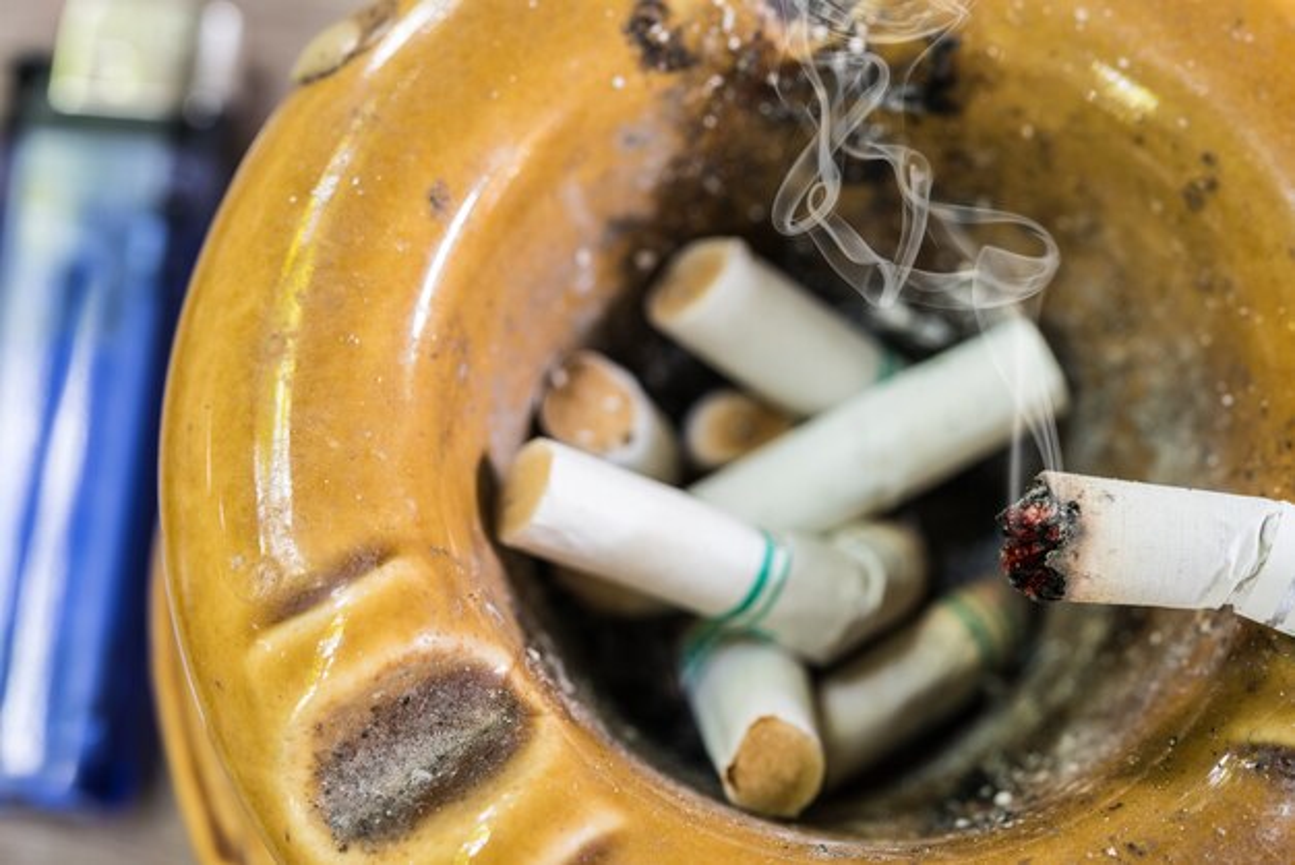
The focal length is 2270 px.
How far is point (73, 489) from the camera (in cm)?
21.7
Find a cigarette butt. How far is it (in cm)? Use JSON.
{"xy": [694, 551], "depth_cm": 16.3}
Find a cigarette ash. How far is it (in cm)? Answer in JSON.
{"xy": [1037, 541], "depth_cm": 14.2}
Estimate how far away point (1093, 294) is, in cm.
17.4
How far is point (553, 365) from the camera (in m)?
0.173
